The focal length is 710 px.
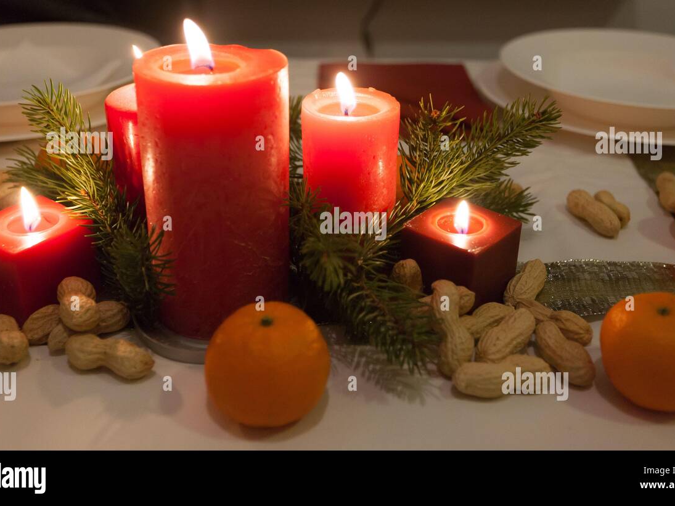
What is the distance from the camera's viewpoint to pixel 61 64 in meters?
1.02

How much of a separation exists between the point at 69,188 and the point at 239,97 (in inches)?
7.8

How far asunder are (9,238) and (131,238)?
0.32 ft

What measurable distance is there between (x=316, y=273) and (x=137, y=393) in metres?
0.15

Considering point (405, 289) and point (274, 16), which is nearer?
point (405, 289)

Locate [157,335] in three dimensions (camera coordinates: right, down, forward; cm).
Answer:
(-14, 6, 54)

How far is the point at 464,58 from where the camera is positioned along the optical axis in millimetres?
1523

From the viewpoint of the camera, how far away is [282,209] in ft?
1.69

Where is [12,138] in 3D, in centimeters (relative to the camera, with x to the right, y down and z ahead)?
(-37, -13, 81)

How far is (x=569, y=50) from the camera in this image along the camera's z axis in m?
1.05

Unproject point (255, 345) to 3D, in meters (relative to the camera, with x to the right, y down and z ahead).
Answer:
(-0.05, 0.06, 0.43)

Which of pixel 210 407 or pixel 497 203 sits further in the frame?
pixel 497 203

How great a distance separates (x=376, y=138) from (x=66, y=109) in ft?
0.85

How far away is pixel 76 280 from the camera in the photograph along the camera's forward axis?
0.55 metres

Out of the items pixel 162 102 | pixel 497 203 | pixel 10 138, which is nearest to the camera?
pixel 162 102

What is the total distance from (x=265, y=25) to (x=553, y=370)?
117 cm

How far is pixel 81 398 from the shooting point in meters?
0.48

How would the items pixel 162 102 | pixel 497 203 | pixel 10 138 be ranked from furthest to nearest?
pixel 10 138
pixel 497 203
pixel 162 102

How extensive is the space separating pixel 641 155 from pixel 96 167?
25.3 inches

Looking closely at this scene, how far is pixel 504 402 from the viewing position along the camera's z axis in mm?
481

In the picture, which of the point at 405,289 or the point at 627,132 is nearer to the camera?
the point at 405,289

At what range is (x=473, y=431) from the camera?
1.50ft

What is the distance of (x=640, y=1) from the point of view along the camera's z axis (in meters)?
1.47
